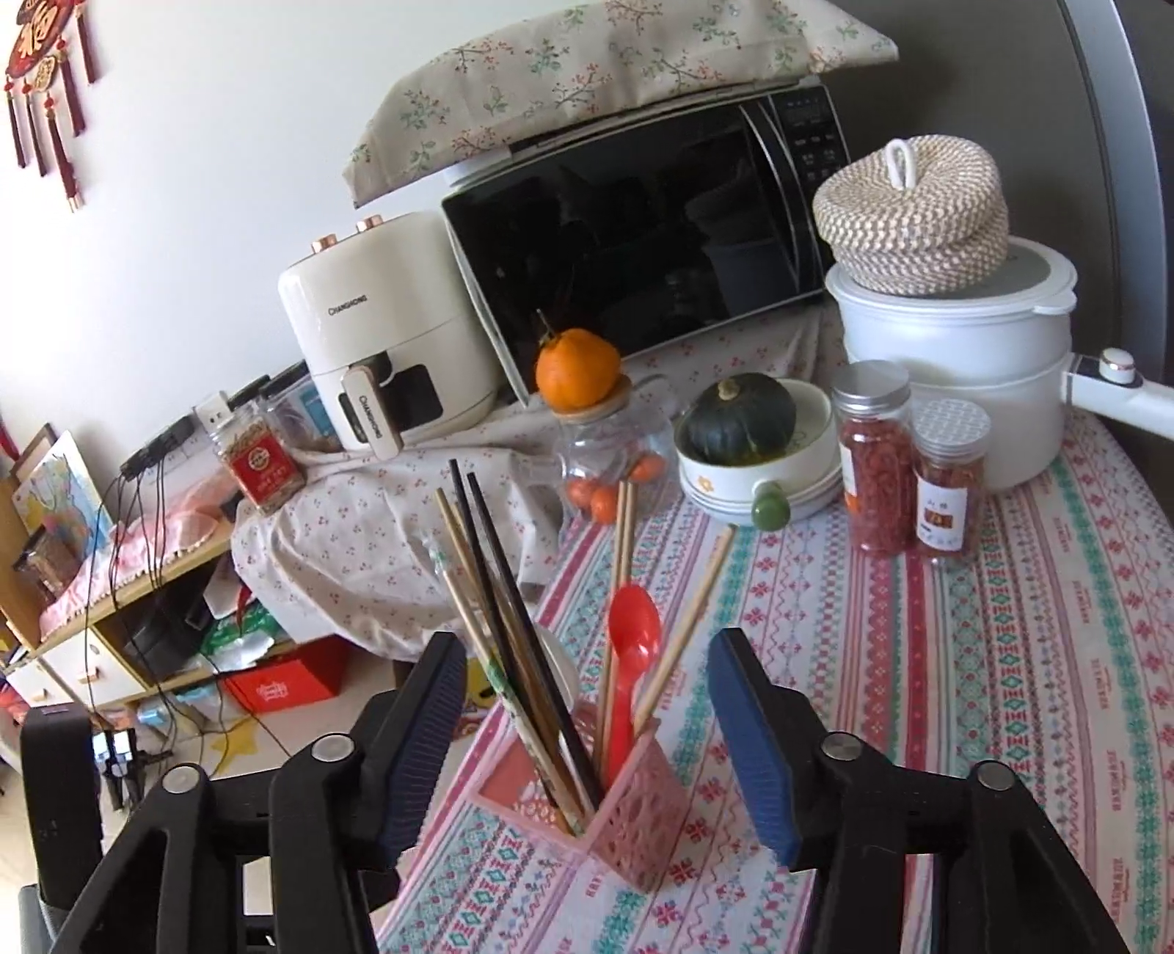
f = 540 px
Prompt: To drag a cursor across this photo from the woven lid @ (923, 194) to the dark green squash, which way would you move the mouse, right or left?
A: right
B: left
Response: B: left

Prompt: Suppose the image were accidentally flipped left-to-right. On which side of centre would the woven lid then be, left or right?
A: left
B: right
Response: A: left

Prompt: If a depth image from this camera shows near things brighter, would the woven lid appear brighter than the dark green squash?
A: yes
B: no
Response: A: yes

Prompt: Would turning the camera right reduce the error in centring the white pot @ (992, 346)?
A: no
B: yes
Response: B: yes

